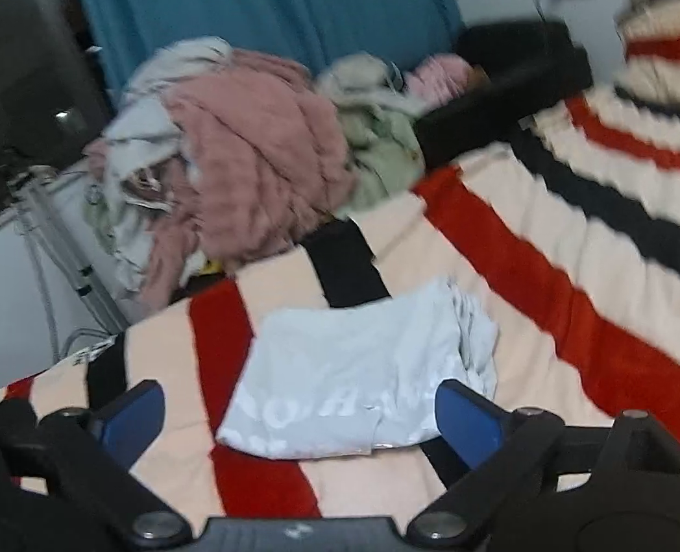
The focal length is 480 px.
Prompt: camera to point column 510, row 399 longer than camera to point column 462, row 264? (Y/N)
Response: N

Prompt: Which lies at a shorter distance from the camera: point column 245, row 72 or point column 532, row 344?
Response: Point column 532, row 344

Prompt: depth from camera for point column 204, row 32
Answer in inches.
Response: 59.2 inches

Prompt: How far off is point column 596, row 274 from whoever took this picture? Answer in inches.
Response: 19.6 inches

Prompt: How far does the camera sit from point column 257, row 307? Answer in inches.
Response: 26.5 inches

Prompt: Find the real distance, not the image one, between point column 257, row 307 and point column 204, row 32. Answer in inches.
Response: 50.4 inches

